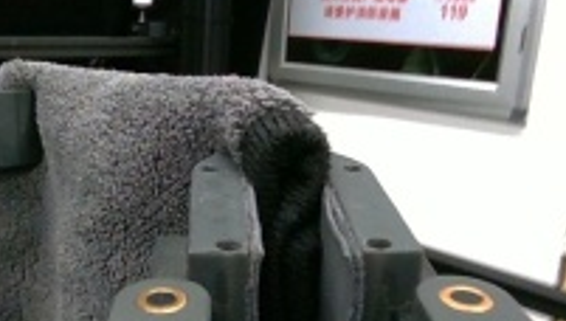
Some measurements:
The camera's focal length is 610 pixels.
From pixel x=18, y=271, how far is pixel x=277, y=38?
Options: 65 cm | 14 cm | 137 cm | 31 cm
137 cm

Say which is more distant from the camera: pixel x=43, y=232 or the towel at x=105, y=192.
Options: pixel x=43, y=232 | the towel at x=105, y=192
pixel x=43, y=232

Tell me which of pixel x=491, y=94 and pixel x=18, y=271 sits nearer to the lens.
Options: pixel x=18, y=271 | pixel x=491, y=94
pixel x=18, y=271

Find the real distance, not the image one, between pixel x=437, y=63 and the towel at x=105, y=192.
Options: 123 cm | 197 cm
123 cm

what depth is pixel x=277, y=38 at
Options: 152 cm | 55 cm | 91 cm | 253 cm
152 cm

Estimate how far from the lens pixel x=457, y=190 is.
Options: 132 cm | 210 cm
132 cm

Judging from the image, how far is pixel x=457, y=190 from pixel x=432, y=32?
Options: 16 cm | 23 cm | 48 cm | 33 cm
33 cm

